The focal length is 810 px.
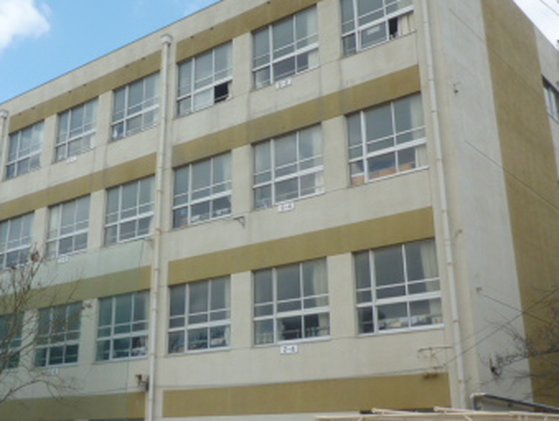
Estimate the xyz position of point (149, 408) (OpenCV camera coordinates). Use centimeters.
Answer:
(-361, 547, 2249)

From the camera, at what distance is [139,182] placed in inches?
1006

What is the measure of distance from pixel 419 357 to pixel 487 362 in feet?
4.53

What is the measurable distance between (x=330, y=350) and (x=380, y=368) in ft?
4.49

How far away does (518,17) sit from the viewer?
25.7 metres

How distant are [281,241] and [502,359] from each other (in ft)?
19.6

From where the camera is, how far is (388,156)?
2032 cm

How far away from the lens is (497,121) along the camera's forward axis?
2206 centimetres

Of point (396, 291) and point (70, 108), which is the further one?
point (70, 108)

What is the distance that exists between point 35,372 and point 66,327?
2182mm

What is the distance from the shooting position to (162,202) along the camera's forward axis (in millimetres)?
24261

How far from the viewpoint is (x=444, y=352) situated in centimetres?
1798

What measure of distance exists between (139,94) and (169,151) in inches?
125

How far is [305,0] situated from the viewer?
23.0 m

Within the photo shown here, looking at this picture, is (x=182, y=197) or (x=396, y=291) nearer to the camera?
(x=396, y=291)

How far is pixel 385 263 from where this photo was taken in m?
19.6

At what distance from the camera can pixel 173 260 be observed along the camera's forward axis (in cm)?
2361

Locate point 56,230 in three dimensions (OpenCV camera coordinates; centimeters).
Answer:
(-779, 71, 2784)

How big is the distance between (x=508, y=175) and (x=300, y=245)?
570 cm

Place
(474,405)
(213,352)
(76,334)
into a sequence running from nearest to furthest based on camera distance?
(474,405), (213,352), (76,334)

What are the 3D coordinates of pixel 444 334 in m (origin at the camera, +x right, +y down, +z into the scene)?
(3.49, 2.63, 18.11)

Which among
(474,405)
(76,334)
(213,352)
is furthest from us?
(76,334)

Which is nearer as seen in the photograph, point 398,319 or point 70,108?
point 398,319
